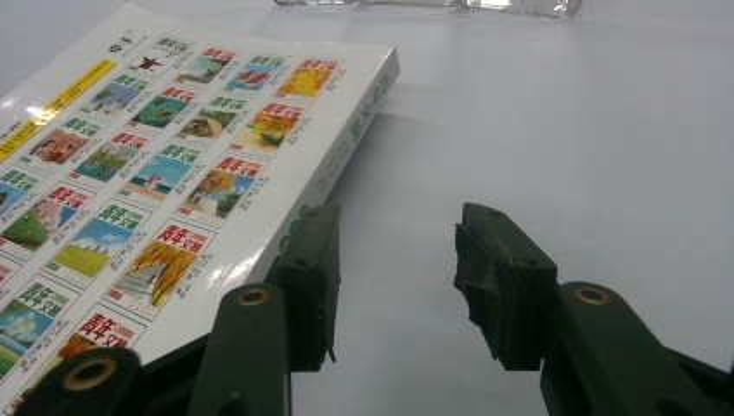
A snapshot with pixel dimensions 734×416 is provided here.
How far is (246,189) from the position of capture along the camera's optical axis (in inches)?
5.70

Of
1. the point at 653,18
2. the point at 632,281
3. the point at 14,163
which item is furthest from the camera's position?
the point at 653,18

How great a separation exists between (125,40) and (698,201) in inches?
12.08

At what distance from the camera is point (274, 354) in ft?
0.181

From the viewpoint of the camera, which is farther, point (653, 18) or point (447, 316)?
point (653, 18)

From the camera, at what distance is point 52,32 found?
37.0 centimetres

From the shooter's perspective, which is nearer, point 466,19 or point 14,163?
point 14,163

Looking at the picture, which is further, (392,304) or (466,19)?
(466,19)

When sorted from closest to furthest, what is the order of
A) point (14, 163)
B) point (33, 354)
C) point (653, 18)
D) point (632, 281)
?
1. point (33, 354)
2. point (632, 281)
3. point (14, 163)
4. point (653, 18)

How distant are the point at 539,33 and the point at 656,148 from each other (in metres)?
0.113

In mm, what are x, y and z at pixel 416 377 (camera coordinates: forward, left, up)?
(133, -17, -60)

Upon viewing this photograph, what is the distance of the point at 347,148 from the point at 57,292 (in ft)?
0.385

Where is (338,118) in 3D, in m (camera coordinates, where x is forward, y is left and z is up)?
(0.162, 0.012, 0.039)

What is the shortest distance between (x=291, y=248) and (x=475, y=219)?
45 mm

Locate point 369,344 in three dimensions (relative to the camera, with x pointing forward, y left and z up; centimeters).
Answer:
(14.2, -0.1, -5.1)

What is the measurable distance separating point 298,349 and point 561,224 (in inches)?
5.14

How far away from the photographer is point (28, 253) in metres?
0.140

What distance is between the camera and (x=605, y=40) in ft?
0.758

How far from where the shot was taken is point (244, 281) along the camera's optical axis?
121 millimetres

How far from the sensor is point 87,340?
0.117 metres

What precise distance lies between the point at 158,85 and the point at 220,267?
12.8cm

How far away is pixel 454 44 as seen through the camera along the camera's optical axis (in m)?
0.253

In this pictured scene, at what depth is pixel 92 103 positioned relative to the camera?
19.3 cm
